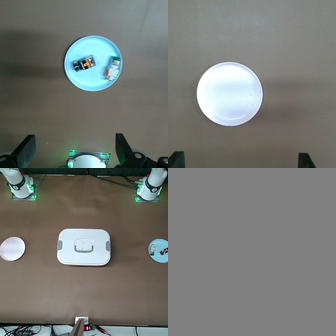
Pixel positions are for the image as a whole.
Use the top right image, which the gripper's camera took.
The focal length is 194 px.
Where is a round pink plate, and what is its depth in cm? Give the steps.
Pixel: (230, 93)
Edge pixels: (196, 93), (262, 93)
Size in the image = 262 − 196 = 66 px
True size ≈ 18.7 cm
Distance = focal length × true size / size in the image = 194 × 18.7 / 66 = 55.0 cm
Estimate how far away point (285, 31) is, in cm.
53.7
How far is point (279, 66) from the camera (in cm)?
55.4
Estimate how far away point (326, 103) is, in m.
0.580
